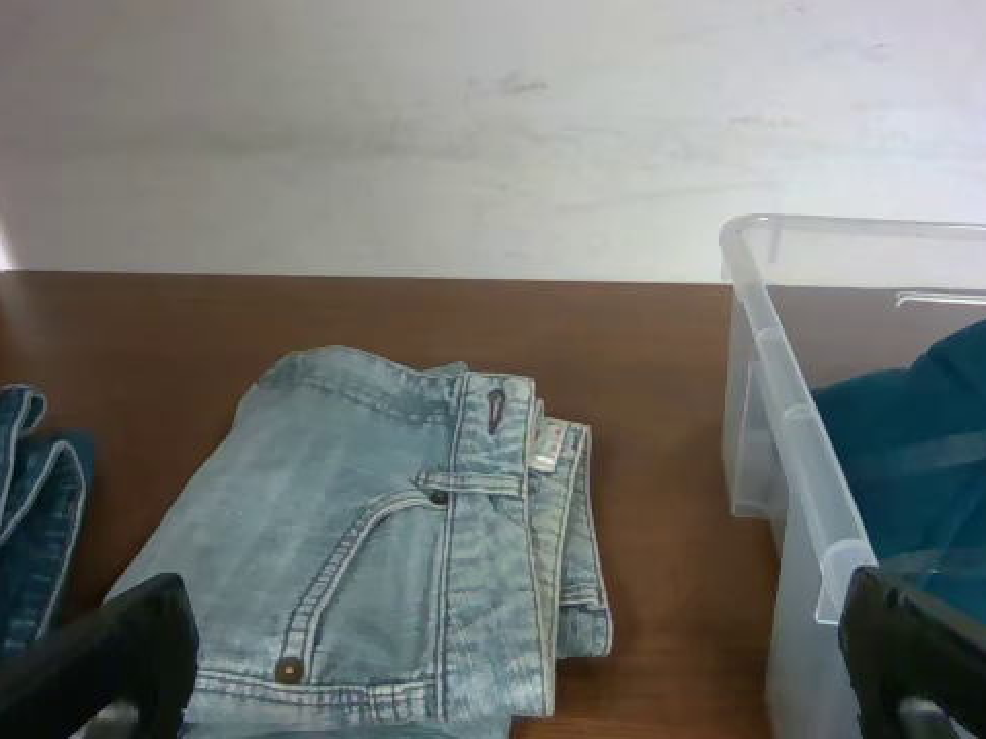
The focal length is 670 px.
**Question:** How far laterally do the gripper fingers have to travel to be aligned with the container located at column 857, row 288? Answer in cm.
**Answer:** Right 18.0cm

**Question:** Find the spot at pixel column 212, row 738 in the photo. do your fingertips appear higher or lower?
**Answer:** Higher

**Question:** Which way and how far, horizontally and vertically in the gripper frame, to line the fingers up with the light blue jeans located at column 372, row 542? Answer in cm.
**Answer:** Left 6.6cm and down 12.6cm

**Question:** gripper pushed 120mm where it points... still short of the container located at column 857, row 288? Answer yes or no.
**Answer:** Yes

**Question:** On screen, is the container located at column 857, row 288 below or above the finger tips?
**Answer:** Above

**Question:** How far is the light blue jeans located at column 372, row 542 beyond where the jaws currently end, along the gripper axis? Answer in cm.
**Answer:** About 16.1cm

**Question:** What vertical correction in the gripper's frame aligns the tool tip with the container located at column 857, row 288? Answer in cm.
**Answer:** Down 4.5cm

